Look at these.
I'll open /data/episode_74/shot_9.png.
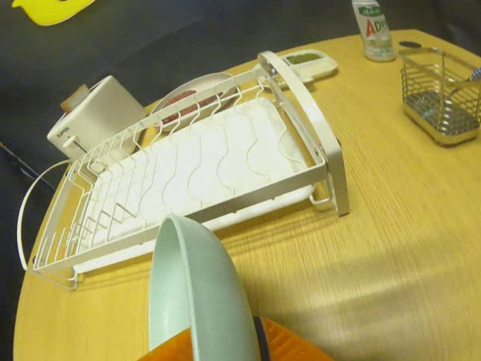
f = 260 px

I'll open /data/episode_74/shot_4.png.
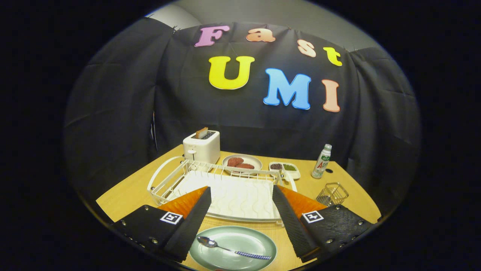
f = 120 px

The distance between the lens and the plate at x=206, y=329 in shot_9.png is 78mm.
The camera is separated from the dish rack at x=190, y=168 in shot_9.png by 382mm.
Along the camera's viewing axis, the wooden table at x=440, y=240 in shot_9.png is 175mm out.
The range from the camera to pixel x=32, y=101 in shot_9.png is 637mm.
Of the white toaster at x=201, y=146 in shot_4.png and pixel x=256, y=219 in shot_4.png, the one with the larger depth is the white toaster at x=201, y=146 in shot_4.png.
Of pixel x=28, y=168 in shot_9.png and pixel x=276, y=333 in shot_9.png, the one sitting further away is pixel x=28, y=168 in shot_9.png.
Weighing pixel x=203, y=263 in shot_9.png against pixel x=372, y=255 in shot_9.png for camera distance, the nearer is pixel x=203, y=263 in shot_9.png.
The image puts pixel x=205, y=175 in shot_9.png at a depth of 359mm.
